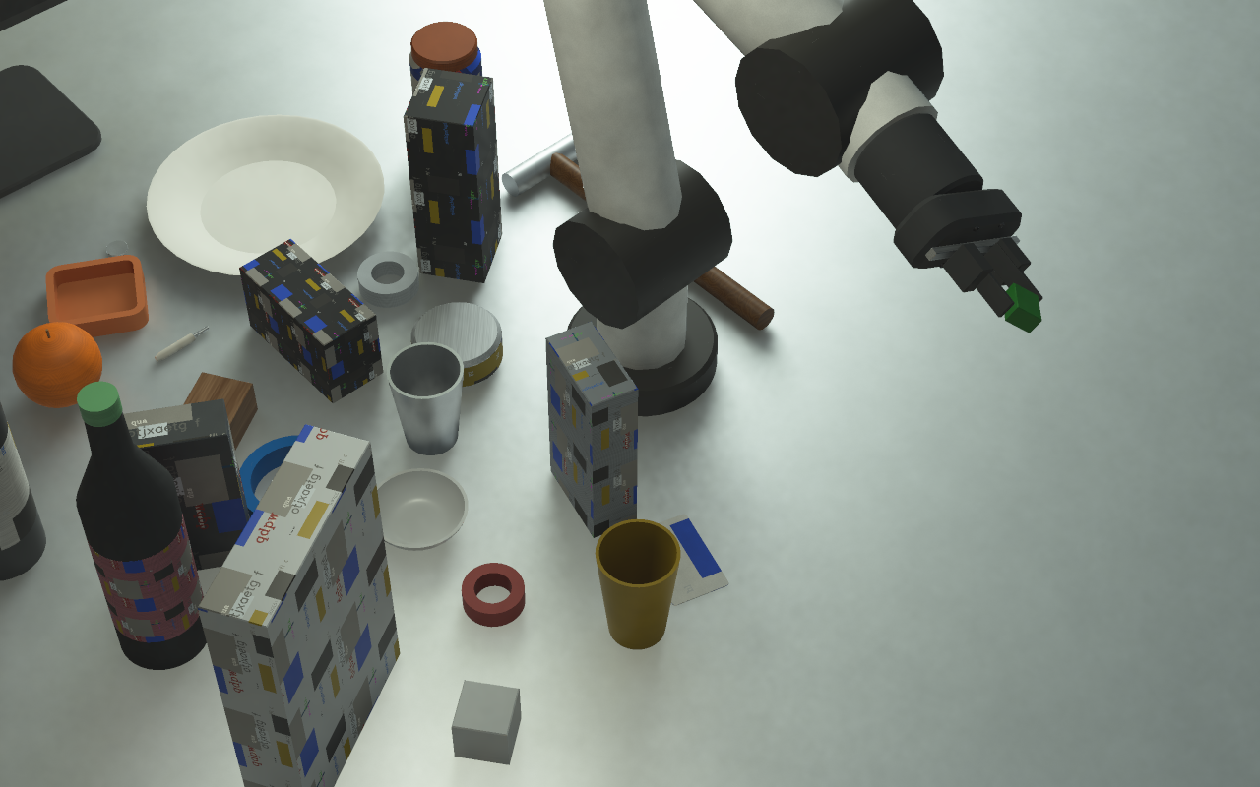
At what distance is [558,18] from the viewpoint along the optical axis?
1.65 m

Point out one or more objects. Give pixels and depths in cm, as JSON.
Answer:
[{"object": "box", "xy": [593, 427], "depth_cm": 169.1}, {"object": "plate", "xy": [264, 192], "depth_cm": 209.0}]

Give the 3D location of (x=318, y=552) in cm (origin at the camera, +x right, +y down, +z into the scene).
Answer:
(-22.2, 11.3, 146.5)

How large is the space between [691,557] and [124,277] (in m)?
0.64

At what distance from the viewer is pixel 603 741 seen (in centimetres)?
166.6

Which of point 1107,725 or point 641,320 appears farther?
point 641,320

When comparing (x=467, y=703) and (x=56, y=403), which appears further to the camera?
(x=56, y=403)

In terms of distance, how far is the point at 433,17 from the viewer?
2.29m

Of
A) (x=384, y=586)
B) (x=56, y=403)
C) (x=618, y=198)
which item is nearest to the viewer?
(x=384, y=586)

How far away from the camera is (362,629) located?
160.7 cm

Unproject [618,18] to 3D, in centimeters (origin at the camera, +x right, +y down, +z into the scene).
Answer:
(-0.9, -30.1, 164.6)

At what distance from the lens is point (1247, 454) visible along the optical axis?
1.87 m

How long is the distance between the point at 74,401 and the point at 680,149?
2.209ft

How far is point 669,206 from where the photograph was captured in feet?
5.80

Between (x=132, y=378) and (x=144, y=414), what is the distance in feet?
0.87

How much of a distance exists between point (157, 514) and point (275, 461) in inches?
10.84

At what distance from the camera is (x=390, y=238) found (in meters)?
2.05

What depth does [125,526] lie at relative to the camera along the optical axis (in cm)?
156.8
